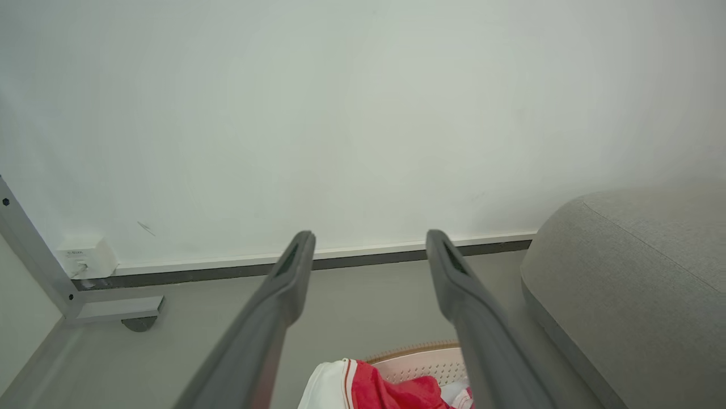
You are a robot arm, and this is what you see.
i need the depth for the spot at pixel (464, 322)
~7.6 centimeters.
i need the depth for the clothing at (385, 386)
~40.3 centimeters.
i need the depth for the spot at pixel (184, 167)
~58.5 centimeters.
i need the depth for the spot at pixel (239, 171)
~61.1 centimeters.
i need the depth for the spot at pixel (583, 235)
~49.1 centimeters.
